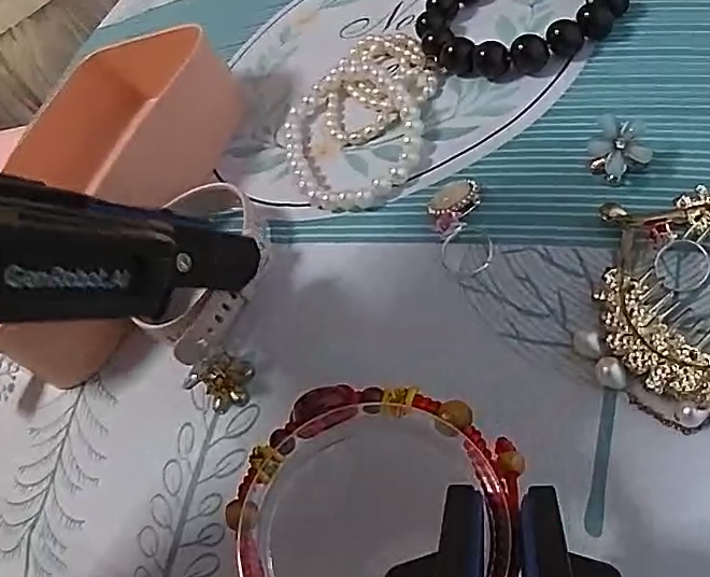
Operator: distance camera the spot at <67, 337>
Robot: 25.3 centimeters
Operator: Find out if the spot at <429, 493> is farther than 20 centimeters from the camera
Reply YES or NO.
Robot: NO
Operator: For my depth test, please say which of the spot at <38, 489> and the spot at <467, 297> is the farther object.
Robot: the spot at <38, 489>
